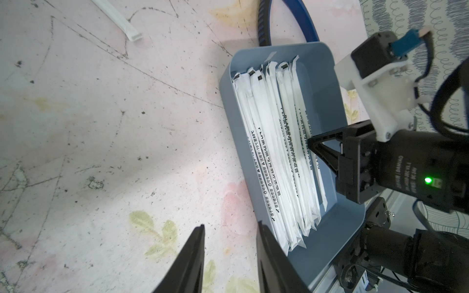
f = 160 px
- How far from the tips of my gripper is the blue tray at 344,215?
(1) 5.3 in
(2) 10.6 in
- 2
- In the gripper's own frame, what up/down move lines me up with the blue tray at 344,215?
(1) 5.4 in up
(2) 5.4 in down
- 2
